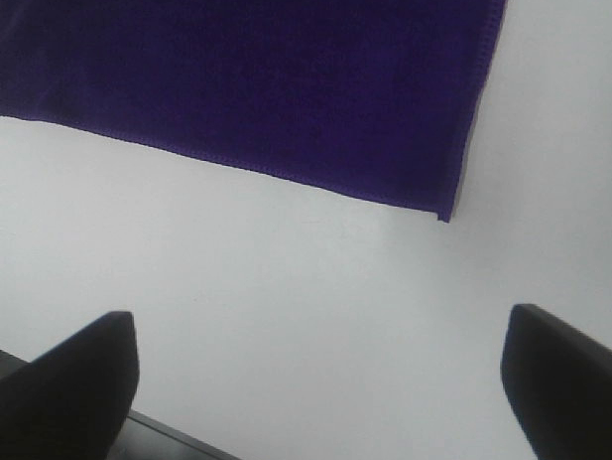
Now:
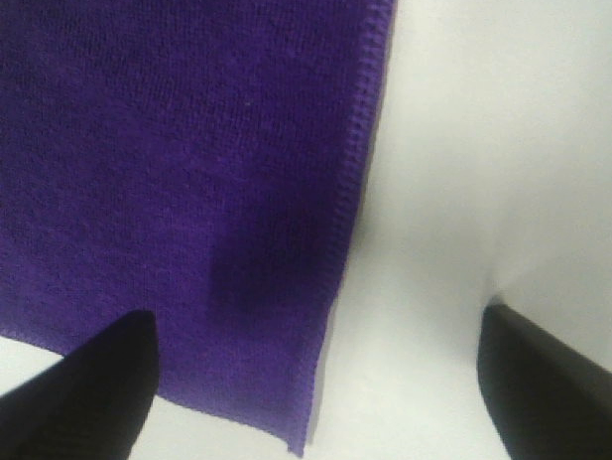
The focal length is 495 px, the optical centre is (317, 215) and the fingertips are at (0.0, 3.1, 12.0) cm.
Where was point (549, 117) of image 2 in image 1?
out of view
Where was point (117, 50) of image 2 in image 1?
out of view
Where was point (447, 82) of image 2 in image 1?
out of view
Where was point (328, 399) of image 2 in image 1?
[470, 176]
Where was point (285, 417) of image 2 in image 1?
[438, 192]
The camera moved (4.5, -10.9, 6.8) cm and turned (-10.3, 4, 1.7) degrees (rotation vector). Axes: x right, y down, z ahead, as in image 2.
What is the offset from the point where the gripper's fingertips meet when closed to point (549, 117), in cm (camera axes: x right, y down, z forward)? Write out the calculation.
Match in image 1: out of view, so can't triangulate
Depth by eye ≈ 10.1 cm
Right of the camera = (x - centre x) · depth / focal length = (549 - 317) · 10.1 / 495 = 4.7 cm
Down from the camera = (y - centre y) · depth / focal length = (117 - 215) · 10.1 / 495 = -2.0 cm
From the fingertips = (right, down, depth) - fingertips = (4.7, -2.0, 10.1) - (0.0, 3.1, 12.0) = (4.7, -5.1, -1.9) cm
Between the fingers? no
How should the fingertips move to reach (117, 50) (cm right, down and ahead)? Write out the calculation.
Match in image 1: out of view, so can't triangulate
Depth by eye ≈ 12.1 cm
Right of the camera = (x - centre x) · depth / focal length = (117 - 317) · 12.1 / 495 = -4.9 cm
Down from the camera = (y - centre y) · depth / focal length = (50 - 215) · 12.1 / 495 = -4.0 cm
From the fingertips = (right, down, depth) - fingertips = (-4.9, -4.0, 12.1) - (0.0, 3.1, 12.0) = (-4.9, -7.1, 0.1) cm
Between the fingers? no
